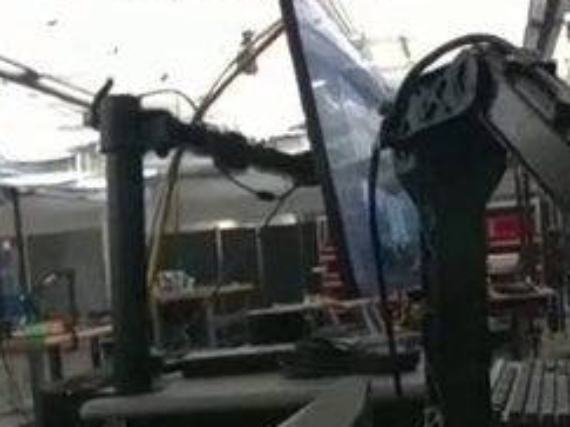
Question: distance from the point at 212,55 to the point at 484,343, in metres?
Answer: 4.48

Question: Of the point at 10,109 and the point at 69,334, which has the smaller depth?
Answer: point at 69,334

Question: How far off is the point at 52,113 from whoever took this picture, in metres?
Answer: 5.39

Question: distance camera the point at 38,111
Answer in metres.
Answer: 5.39

Question: Work out how far the point at 484,343 is from the camera's viewpoint. Answer in metres.
Answer: 0.53

Question: how far away is the point at 212,55 from the camera in this shot
Answer in metres.
Answer: 4.85

Question: The point at 38,371 — depth, in metres?
Answer: 4.51

